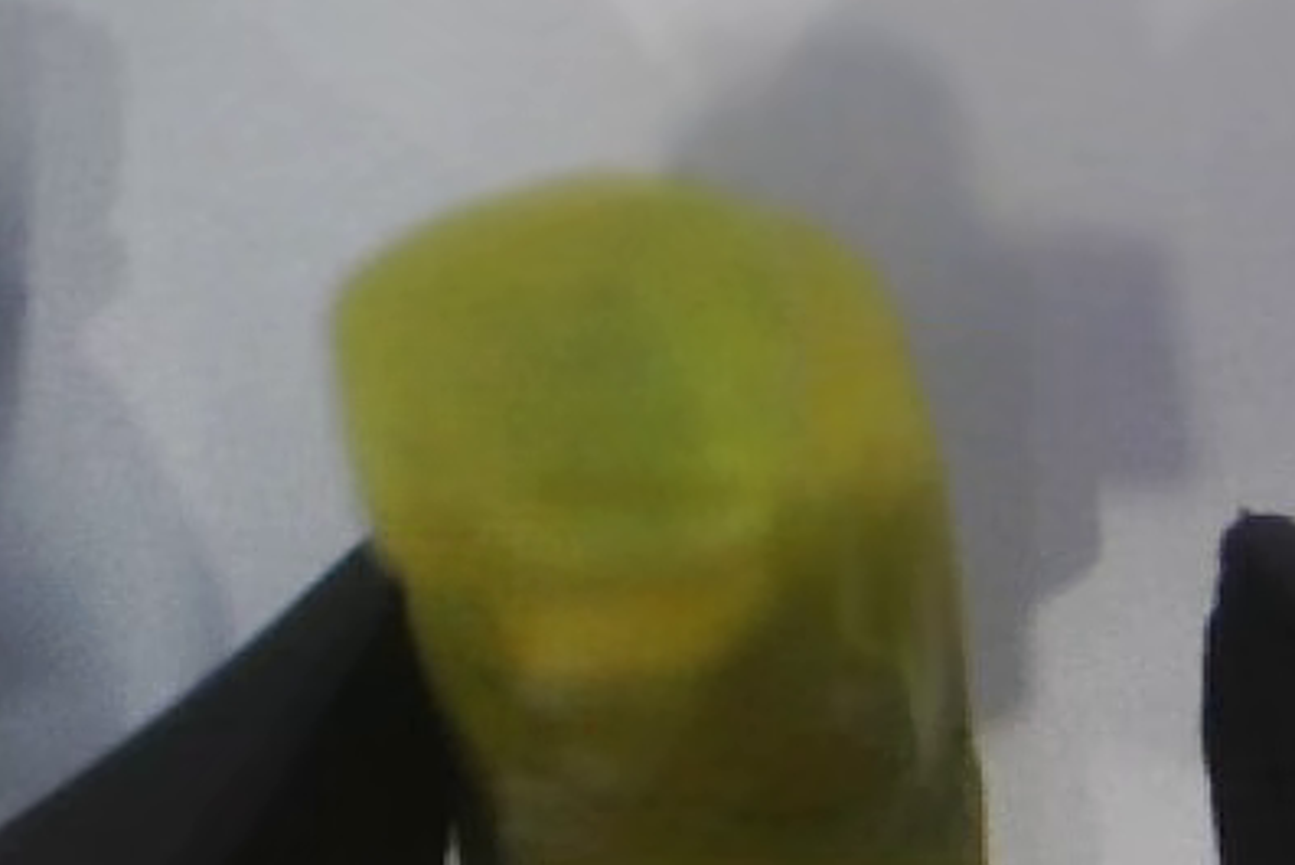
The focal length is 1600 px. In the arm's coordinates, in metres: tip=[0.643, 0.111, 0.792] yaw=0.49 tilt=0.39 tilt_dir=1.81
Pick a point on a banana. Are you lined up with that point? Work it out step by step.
Banana: pixel (676, 592)
Spot straight below the gripper: (837, 633)
Offset right in the picture ≈ -0.013 m
Offset up in the picture ≈ 0.008 m
Picture right, in the arm's axes = (cos(yaw), sin(yaw)) = (cos(0.49), sin(0.49)) = (0.882, 0.471)
Picture up, in the arm's axes = (-sin(yaw), cos(yaw)) = (-0.471, 0.882)
Move = offset right · picture right + offset up · picture up = -0.013 · (0.882, 0.471) + 0.008 · (-0.471, 0.882) = (-0.015, 0.001) m
Target = tip + move = (0.643, 0.111) + (-0.015, 0.001) = (0.628, 0.112) m
Length of the move = √((-0.015)² + 0.001²) = 0.015 m
Lined up (within 0.02 m)? 0.015 < 0.02, so yes
